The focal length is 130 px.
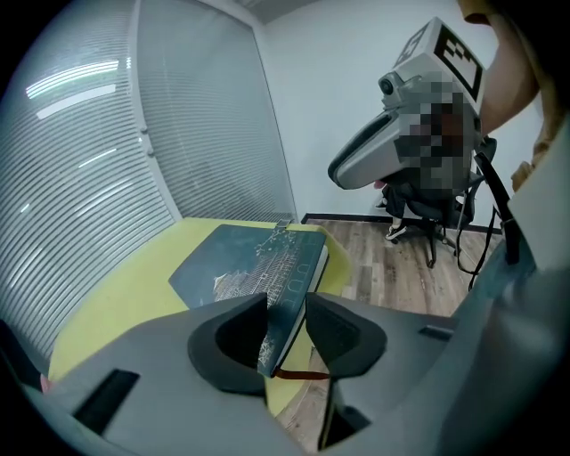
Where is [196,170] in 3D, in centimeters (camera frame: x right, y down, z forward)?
(-43.9, -27.9, 56.0)

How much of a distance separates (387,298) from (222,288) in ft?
3.44

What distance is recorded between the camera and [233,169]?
75.3 cm

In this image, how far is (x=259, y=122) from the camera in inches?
34.37

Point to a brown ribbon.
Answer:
[299, 374]

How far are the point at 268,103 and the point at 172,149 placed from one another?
3.082 ft

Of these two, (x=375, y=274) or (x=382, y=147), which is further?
(x=375, y=274)

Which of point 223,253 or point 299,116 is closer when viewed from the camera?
point 223,253

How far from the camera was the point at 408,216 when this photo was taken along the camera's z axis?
1.20m

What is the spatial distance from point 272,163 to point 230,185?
0.48 metres

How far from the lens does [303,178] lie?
4.740 ft

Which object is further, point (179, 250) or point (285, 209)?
point (285, 209)

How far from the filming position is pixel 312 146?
123.4 centimetres

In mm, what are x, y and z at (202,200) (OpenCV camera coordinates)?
(-421, -134, 611)

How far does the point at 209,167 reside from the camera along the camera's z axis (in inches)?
24.36

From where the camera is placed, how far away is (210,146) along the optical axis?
0.60m

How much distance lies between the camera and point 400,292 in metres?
0.72

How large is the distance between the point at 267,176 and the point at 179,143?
66.8 centimetres
